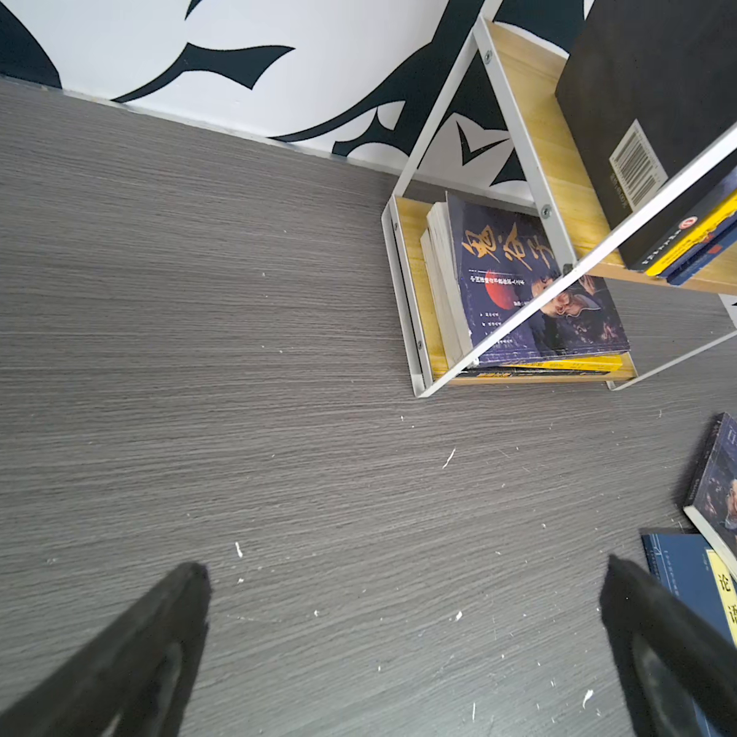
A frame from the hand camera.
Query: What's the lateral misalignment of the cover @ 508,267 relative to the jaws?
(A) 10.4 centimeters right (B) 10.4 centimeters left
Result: (A)
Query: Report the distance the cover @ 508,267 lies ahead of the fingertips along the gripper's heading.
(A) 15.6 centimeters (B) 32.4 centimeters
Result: (B)
